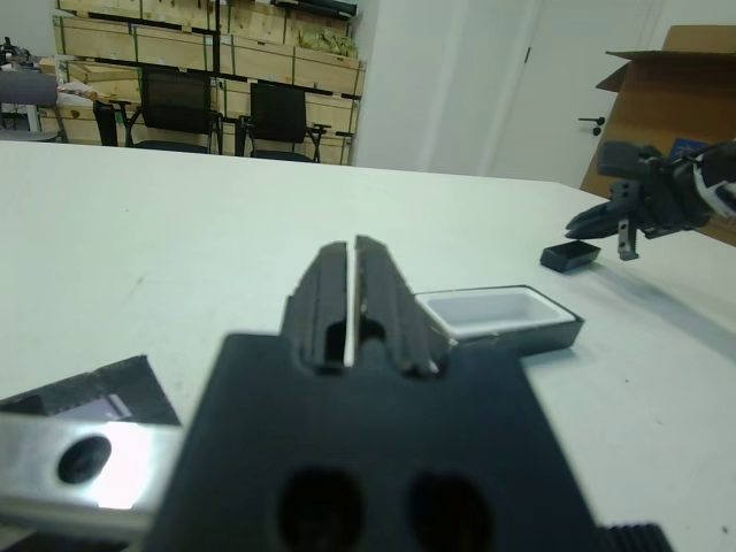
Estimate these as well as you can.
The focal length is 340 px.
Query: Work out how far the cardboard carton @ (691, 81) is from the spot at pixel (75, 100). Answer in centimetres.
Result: I'd say 313.0cm.
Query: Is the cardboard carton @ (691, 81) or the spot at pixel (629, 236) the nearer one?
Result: The spot at pixel (629, 236) sits closer.
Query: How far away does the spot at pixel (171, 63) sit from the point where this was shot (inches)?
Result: Around 87.1in.
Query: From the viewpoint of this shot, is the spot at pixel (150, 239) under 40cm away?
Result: yes
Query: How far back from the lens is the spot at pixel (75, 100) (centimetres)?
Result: I'd say 197.3cm.
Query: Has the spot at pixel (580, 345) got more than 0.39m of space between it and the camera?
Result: no
